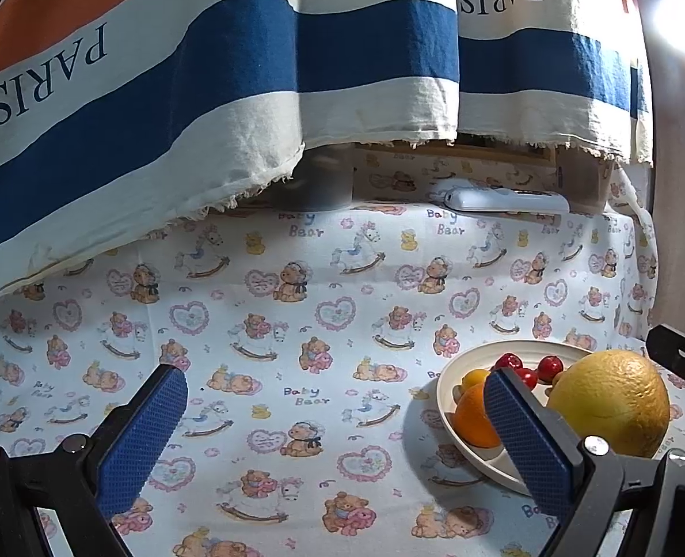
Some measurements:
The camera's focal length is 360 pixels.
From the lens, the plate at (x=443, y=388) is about 25.3 cm away.
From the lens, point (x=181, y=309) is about 28.6 cm away.
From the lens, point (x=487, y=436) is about 19.8 cm away.
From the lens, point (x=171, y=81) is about 17.7 cm away.
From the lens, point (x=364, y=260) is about 30.1 cm away.
